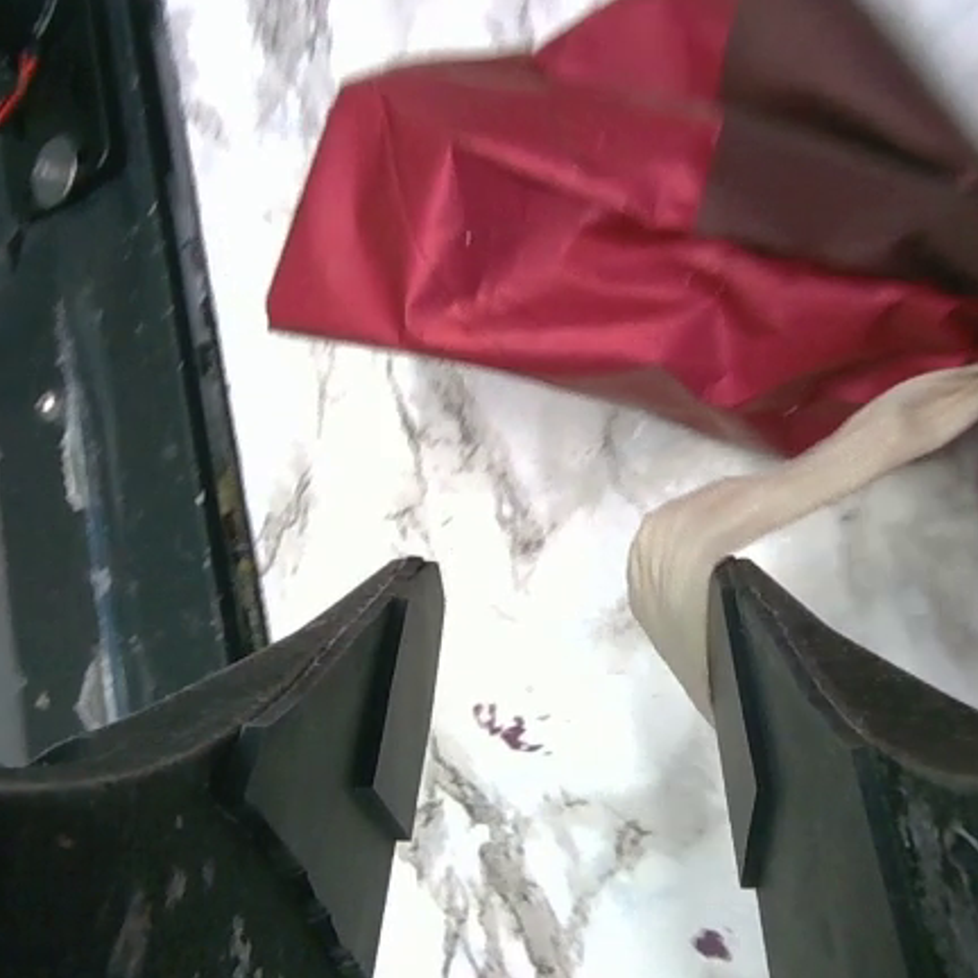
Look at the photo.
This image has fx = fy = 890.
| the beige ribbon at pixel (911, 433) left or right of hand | Right |
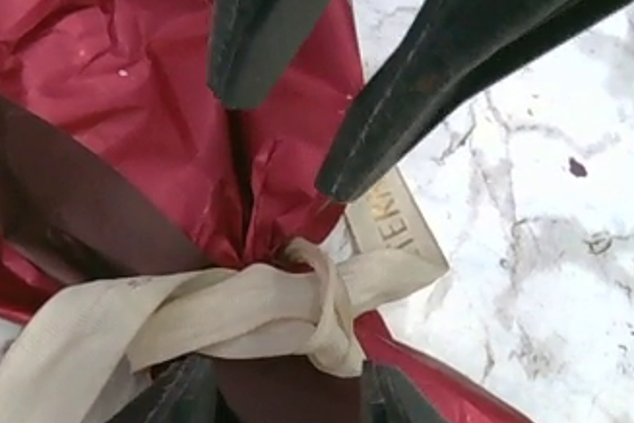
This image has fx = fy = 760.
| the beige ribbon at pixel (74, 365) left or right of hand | Left |
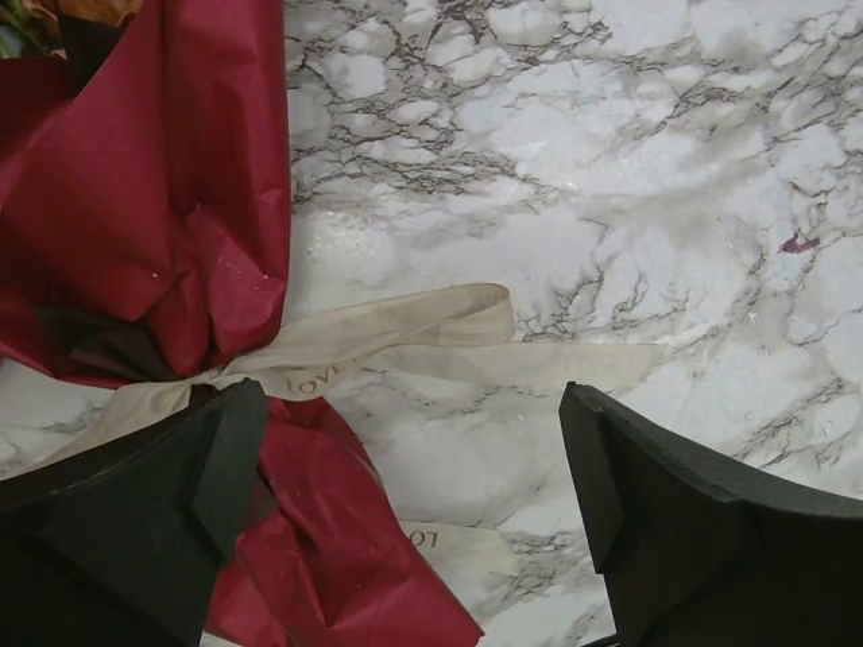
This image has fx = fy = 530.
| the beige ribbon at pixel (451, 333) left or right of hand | Right |
